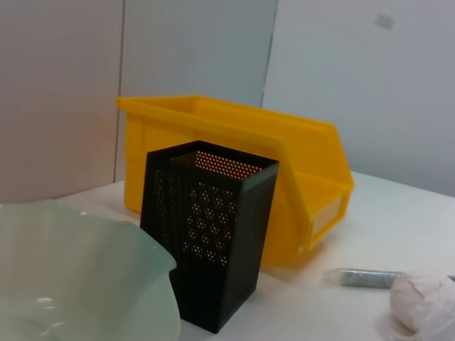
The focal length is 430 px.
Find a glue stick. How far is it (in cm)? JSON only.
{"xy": [370, 278], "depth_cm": 38.0}
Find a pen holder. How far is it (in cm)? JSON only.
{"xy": [210, 241], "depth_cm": 27.8}
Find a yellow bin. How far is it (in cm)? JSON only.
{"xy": [284, 185], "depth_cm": 35.4}
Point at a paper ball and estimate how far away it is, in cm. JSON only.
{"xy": [424, 301], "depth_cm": 31.6}
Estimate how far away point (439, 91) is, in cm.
77.4
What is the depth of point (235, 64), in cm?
74.4
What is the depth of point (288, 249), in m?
0.368
